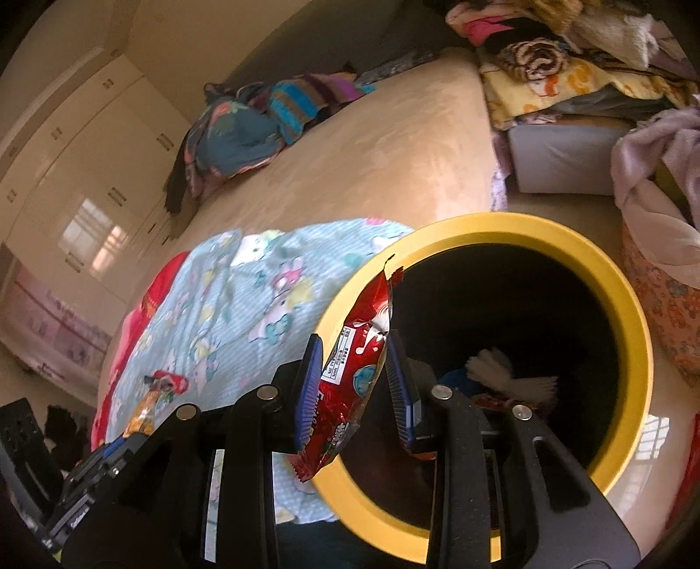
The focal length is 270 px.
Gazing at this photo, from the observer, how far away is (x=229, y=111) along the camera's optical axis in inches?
33.67

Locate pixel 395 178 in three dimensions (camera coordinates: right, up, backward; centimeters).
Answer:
(7.0, 15.7, -39.7)

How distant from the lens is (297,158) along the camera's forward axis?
0.775 m

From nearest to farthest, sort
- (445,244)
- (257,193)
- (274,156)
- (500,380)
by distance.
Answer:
(445,244)
(500,380)
(257,193)
(274,156)

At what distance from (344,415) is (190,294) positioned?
58.6cm

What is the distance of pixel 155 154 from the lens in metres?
2.109

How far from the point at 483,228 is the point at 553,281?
0.078 metres

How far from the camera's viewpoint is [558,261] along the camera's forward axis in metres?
0.163

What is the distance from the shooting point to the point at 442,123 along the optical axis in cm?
45.5

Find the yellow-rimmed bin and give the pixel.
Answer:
[630,306]

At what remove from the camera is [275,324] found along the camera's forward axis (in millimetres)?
298

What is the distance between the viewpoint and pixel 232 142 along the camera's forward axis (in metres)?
0.876

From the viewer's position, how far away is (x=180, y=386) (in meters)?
0.365

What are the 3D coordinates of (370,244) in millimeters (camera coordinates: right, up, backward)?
(25, 43, -333)

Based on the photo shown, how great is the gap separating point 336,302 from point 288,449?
0.184m

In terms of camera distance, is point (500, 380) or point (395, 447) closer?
point (395, 447)

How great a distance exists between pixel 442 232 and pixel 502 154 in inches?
25.72

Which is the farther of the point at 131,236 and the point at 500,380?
the point at 131,236

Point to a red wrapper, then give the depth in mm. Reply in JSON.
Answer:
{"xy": [354, 376], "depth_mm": 107}
